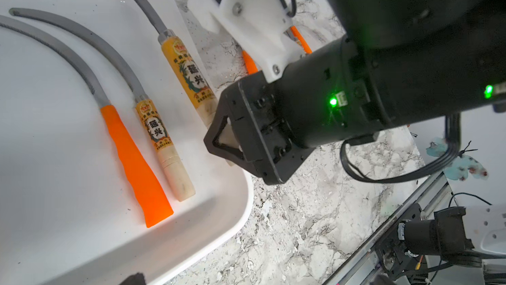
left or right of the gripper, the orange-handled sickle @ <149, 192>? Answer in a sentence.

To reach the orange-handled sickle @ <149, 192>, the hand has to go left.

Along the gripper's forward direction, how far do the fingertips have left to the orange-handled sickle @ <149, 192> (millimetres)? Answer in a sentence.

In the gripper's forward direction, the gap from the tips to the orange-handled sickle @ <149, 192> measures 152 mm.

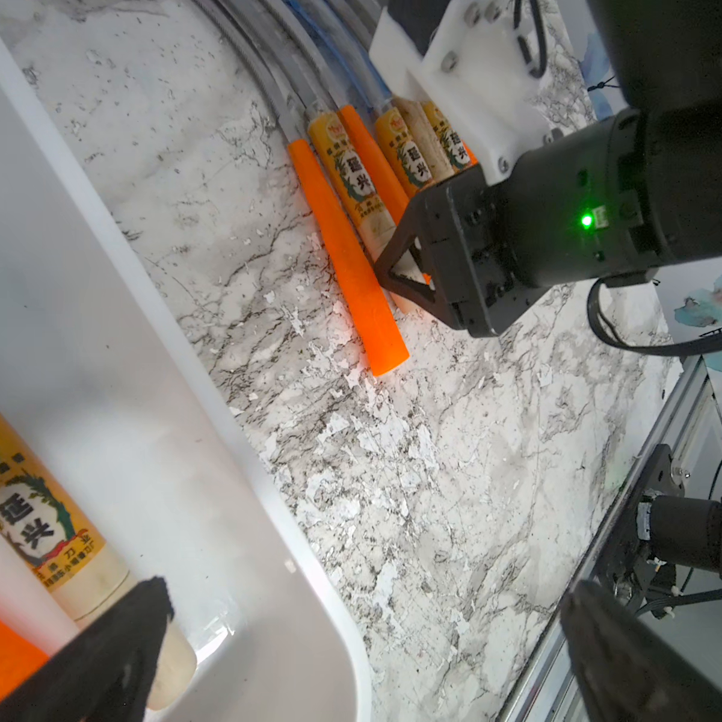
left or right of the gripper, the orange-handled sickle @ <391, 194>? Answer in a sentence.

To reach the orange-handled sickle @ <391, 194>, the hand has to go right.

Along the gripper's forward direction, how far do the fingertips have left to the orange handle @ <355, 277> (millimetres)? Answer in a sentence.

In the gripper's forward direction, the gap from the tips to the orange handle @ <355, 277> measures 189 mm.

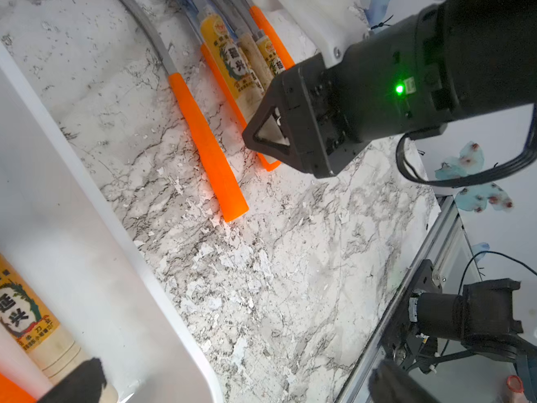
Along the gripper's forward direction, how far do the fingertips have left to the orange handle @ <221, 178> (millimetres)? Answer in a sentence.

In the gripper's forward direction, the gap from the tips to the orange handle @ <221, 178> measures 194 mm.

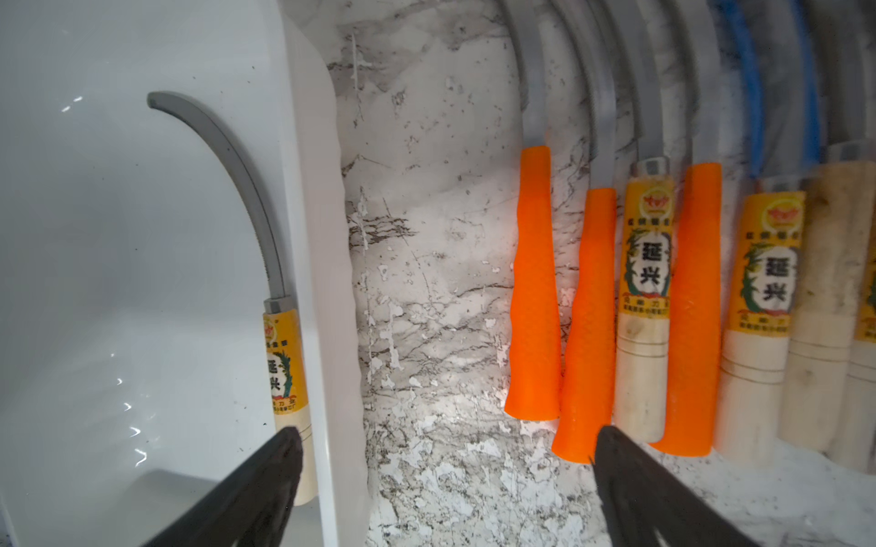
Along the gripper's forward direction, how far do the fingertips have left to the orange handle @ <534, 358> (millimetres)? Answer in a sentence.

In the gripper's forward direction, the gap from the tips to the orange handle @ <534, 358> measures 71 mm.

